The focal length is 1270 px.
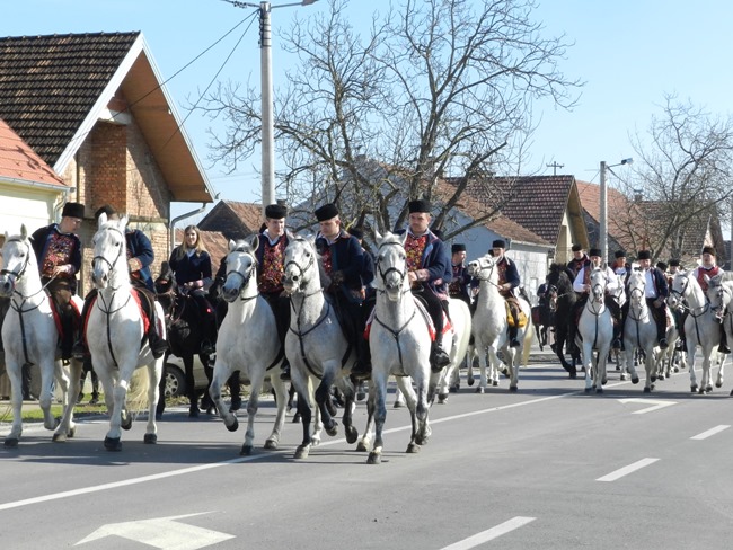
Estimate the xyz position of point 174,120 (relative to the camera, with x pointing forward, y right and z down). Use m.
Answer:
(30.09, -4.57, -3.68)

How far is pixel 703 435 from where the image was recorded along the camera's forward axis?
14953 millimetres

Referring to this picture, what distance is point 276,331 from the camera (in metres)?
13.3

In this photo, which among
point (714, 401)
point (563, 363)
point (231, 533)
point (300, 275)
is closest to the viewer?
point (231, 533)

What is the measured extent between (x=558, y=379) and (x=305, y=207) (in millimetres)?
8972

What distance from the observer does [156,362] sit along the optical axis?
14.7 m

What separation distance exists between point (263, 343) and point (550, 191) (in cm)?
5723

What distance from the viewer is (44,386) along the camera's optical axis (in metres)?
13.8

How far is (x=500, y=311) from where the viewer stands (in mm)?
22250

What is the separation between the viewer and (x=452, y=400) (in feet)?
66.4

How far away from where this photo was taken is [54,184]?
25.8 metres

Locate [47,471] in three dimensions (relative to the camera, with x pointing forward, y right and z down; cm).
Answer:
(1170, -294, 182)

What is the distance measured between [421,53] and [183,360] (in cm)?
1436

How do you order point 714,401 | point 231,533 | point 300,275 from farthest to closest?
point 714,401 > point 300,275 > point 231,533

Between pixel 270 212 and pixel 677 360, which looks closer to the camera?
pixel 270 212

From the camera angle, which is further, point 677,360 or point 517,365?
point 677,360

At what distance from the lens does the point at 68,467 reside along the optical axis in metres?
12.0

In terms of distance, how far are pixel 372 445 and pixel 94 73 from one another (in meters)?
18.1

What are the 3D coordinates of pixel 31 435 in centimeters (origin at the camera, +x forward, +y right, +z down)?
(1511, -400, 192)

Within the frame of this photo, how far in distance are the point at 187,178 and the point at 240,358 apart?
19.4 metres

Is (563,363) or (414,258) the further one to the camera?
(563,363)

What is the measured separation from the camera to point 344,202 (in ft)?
103

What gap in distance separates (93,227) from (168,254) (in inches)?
122
